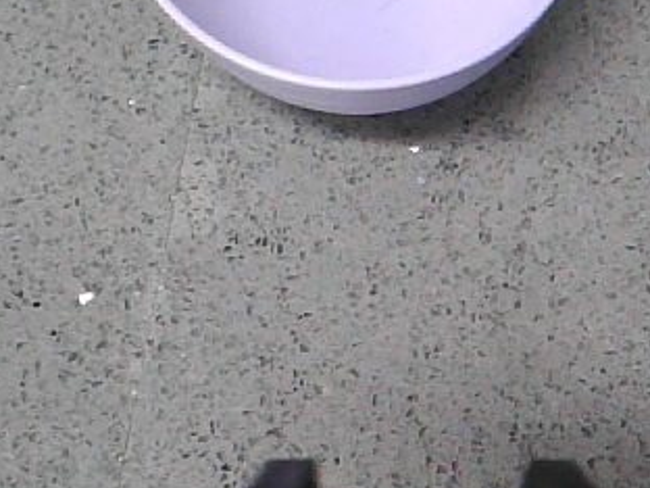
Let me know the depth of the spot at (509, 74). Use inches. In this image, the depth of the spot at (509, 74) is roughly 13.1 in.
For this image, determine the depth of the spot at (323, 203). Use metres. In this image, the depth of the spot at (323, 203) is roughly 0.322 m.
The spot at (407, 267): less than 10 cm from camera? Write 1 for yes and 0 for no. 0
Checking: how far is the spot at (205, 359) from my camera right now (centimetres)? The spot at (205, 359) lies at roughly 30.8 cm from the camera.
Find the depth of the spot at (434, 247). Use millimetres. In this image, the depth of the spot at (434, 247) is roughly 315 mm.
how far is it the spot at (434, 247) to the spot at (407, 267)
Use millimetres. The spot at (434, 247) and the spot at (407, 267) are 11 mm apart.
